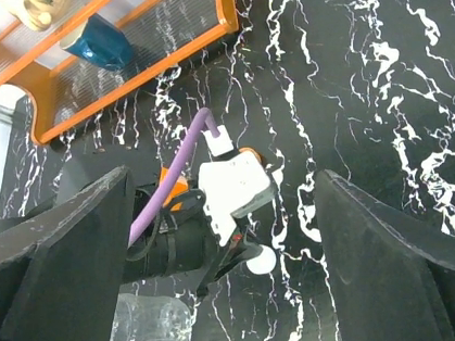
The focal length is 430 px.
Operator: How far is it from the fingertips to the bottle? [inches]
Robot: 15.1in.
